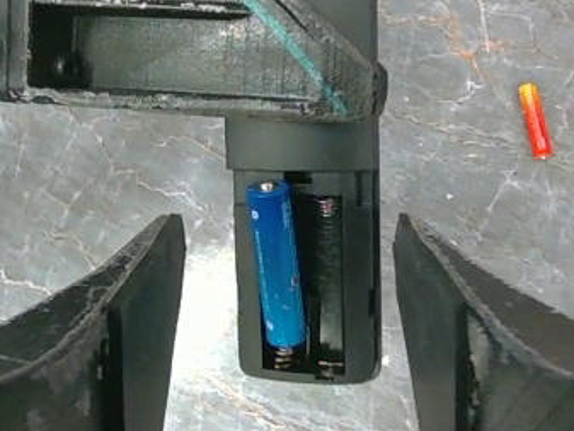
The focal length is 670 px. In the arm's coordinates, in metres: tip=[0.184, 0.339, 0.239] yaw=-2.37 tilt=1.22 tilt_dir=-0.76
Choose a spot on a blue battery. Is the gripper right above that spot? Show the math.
Blue battery: pixel (268, 200)
Where the gripper would land: (293, 243)
Gap right in the image ≈ -0.005 m
Gap up in the image ≈ 0.009 m
Image right, in the arm's axes = (cos(yaw), sin(yaw)) = (cos(-2.37), sin(-2.37)) = (-0.717, -0.697)
Image up, in the arm's axes = (-sin(yaw), cos(yaw)) = (0.697, -0.717)
Move = gap right × image right + gap up × image up = -0.005 × (-0.717, -0.697) + 0.009 × (0.697, -0.717) = (0.010, -0.003) m
Goal = tip + move = (0.184, 0.339) + (0.010, -0.003) = (0.194, 0.336) m
Length of the move = √(0.010² + (-0.003)²) = 0.010 m
Lined up (within 0.02 m)? 0.010 < 0.02, so yes
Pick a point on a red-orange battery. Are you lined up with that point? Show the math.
Red-orange battery: pixel (528, 91)
Where the gripper would land: (293, 243)
Gap right in the image ≈ 0.112 m
Gap up in the image ≈ 0.124 m
Image right, in the arm's axes = (cos(yaw), sin(yaw)) = (cos(-2.37), sin(-2.37)) = (-0.717, -0.697)
Image up, in the arm's axes = (-sin(yaw), cos(yaw)) = (0.697, -0.717)
Move = gap right × image right + gap up × image up = 0.112 × (-0.717, -0.697) + 0.124 × (0.697, -0.717) = (0.006, -0.167) m
Goal = tip + move = (0.184, 0.339) + (0.006, -0.167) = (0.190, 0.172) m
Length of the move = √(0.006² + (-0.167)²) = 0.167 m
Lined up (within 0.02 m)? 0.167 ≥ 0.02, so no
